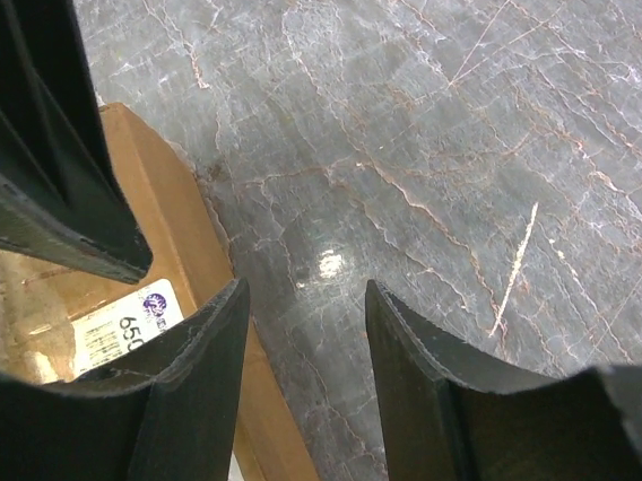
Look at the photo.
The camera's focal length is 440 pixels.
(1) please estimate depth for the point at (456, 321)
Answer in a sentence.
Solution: The camera depth at the point at (456, 321) is 0.204m.
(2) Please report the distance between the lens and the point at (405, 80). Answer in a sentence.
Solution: The depth of the point at (405, 80) is 0.235m.
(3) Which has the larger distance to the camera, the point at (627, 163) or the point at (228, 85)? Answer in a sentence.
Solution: Comparing the point at (228, 85) and the point at (627, 163), the more distant object is the point at (228, 85).
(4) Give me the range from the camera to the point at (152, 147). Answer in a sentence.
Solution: The camera is separated from the point at (152, 147) by 0.183m.
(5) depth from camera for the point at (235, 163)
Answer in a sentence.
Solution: Measured from the camera, the point at (235, 163) is 0.234m away.
